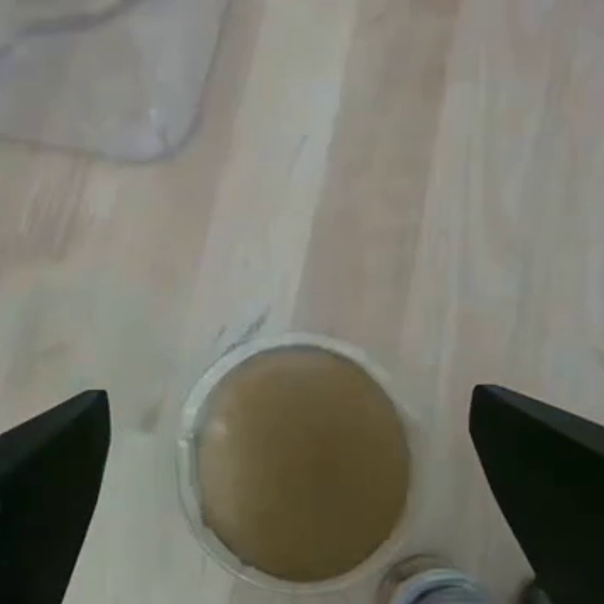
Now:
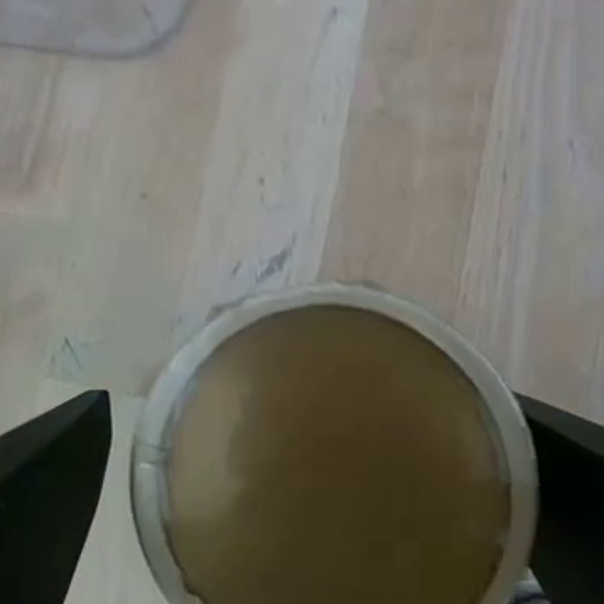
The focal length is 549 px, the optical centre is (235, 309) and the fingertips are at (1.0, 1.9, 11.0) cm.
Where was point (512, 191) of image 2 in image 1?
[439, 274]
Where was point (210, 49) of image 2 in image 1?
[209, 160]
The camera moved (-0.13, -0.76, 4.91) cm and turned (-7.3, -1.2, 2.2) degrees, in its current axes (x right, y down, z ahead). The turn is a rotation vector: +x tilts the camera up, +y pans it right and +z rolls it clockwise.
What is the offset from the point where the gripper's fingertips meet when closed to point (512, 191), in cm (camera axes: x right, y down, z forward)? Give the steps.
In image 1: (439, 274)
Lens distortion: small
With the camera's turn undone = (439, 274) rotated by (7.3, 1.2, -2.2) degrees = (453, 194)
Disparity in x = 453 − 512 = -59 px
Pixels from centre = 453 − 235 = 218 px
Depth = (focal length × move right − pixels from centre × move ahead) ÷ disparity = (549 × (-0.13) − 218 × 4.91) ÷ (-59) = (-71.37 − 1070.38) ÷ (-59) = -1141.75 ÷ (-59) = 19.4 cm
Right of the camera = (x − centre x) × depth ÷ focal length = (512 − 235) × 19.4 ÷ 549 = 9.8 cm
Down from the camera = (y − centre y) × depth ÷ focal length = (191 − 309) × 19.4 ÷ 549 = -4.2 cm
Offset = (right, down, depth) − fingertips = (9.8, -4.2, 19.4) − (1.0, 1.9, 11.0) = (8.8, -6.1, 8.4) cm
Would closing now pinch that exact spot? no
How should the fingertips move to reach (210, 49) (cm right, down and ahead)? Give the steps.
In image 1: (209, 160)
Lens distortion: small
With the camera's turn undone = (209, 160) rotated by (7.3, 1.2, -2.2) degrees = (212, 83)
Disparity in y = 83 − 49 = 34 px
Pixels from centre = 83 − 309 = -226 px
Depth = (focal length × move down − pixels from centre × move ahead) ÷ disparity = (549 × (-0.76) − (-226) × 4.91) ÷ 34 = (-417.24 − (-1109.66)) ÷ 34 = 692.42 ÷ 34 = 20.4 cm
Right of the camera = (x − centre x) × depth ÷ focal length = (210 − 235) × 20.4 ÷ 549 = -0.9 cm
Down from the camera = (y − centre y) × depth ÷ focal length = (49 − 309) × 20.4 ÷ 549 = -9.7 cm
Offset = (right, down, depth) − fingertips = (-0.9, -9.7, 20.4) − (1.0, 1.9, 11.0) = (-1.9, -11.6, 9.4) cm
Would closing now pinch that exact spot? no
